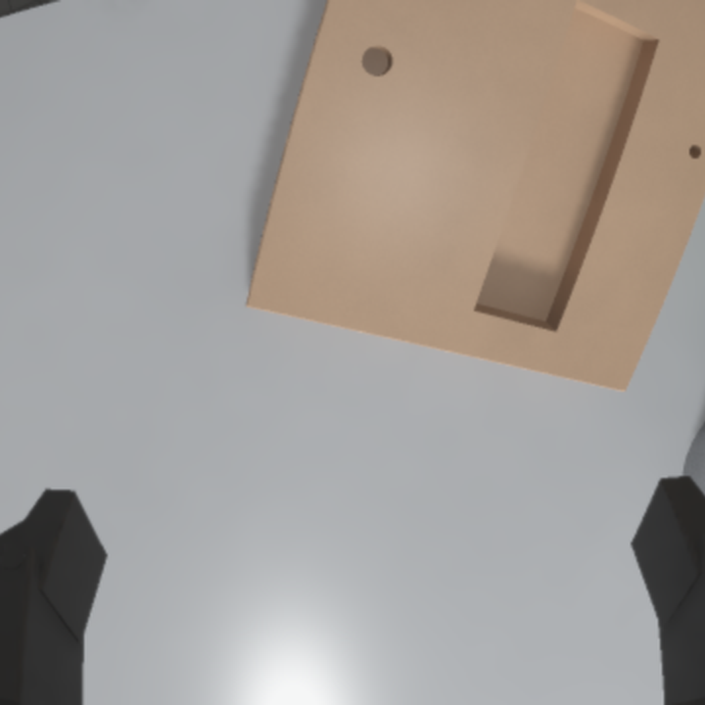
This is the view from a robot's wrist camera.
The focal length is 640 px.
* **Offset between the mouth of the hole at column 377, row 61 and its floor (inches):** 0.3
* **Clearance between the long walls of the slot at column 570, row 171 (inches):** 1.0
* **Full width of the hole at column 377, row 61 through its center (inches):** 0.3
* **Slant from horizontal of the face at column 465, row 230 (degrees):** 0
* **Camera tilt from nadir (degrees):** 24
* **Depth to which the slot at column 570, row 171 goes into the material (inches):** 0.3
